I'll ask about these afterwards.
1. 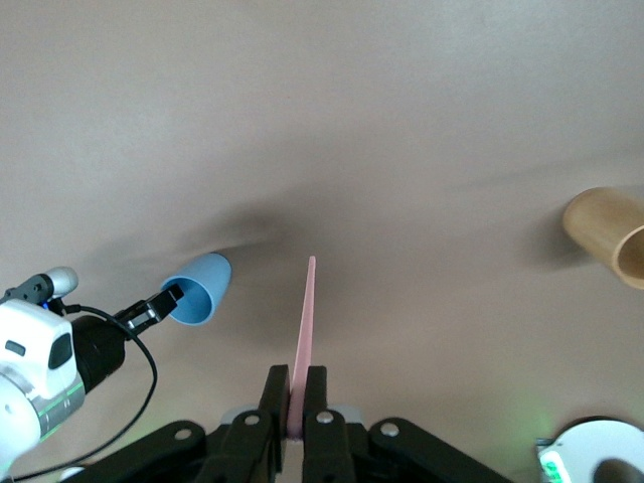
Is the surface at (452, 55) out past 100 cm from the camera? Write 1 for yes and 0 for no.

0

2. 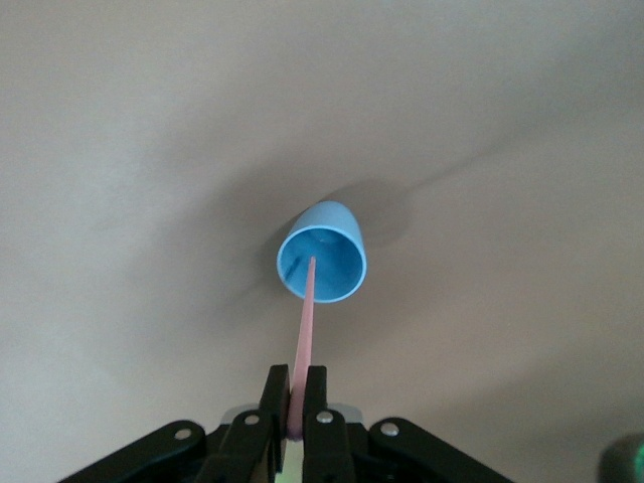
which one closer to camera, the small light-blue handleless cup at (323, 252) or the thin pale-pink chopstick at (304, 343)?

The thin pale-pink chopstick

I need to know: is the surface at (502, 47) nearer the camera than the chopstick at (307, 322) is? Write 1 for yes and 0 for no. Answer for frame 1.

0

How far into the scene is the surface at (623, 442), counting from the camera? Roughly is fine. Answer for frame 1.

60 cm

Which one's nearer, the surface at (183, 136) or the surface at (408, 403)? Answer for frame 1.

The surface at (183, 136)

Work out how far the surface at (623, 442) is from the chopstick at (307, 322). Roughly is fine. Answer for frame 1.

66 cm

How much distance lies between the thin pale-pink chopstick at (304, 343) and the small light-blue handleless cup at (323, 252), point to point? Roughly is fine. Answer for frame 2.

21 cm

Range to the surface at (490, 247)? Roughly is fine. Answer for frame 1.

55 cm

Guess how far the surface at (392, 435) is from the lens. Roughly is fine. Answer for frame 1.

11 cm

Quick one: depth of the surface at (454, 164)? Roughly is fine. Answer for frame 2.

40 cm

